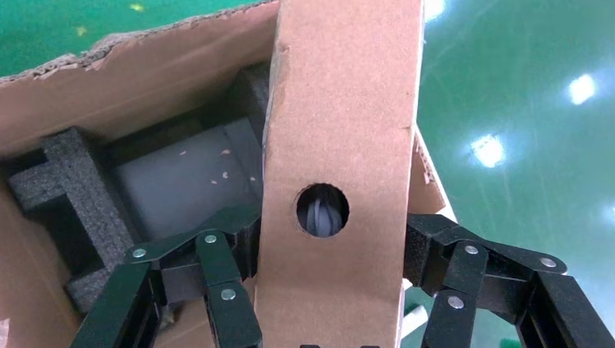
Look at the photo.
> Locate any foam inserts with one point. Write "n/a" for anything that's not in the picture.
57,189
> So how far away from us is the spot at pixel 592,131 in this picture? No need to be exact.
75 cm
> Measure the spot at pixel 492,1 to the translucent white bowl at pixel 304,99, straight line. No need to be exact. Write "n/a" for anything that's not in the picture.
n/a
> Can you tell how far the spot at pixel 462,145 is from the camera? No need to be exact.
66 cm
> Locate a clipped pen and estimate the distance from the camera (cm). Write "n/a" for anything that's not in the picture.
n/a
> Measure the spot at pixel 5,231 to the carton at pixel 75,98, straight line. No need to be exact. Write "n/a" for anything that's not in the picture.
16 cm
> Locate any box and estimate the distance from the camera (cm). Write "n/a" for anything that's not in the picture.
337,147, 12 cm
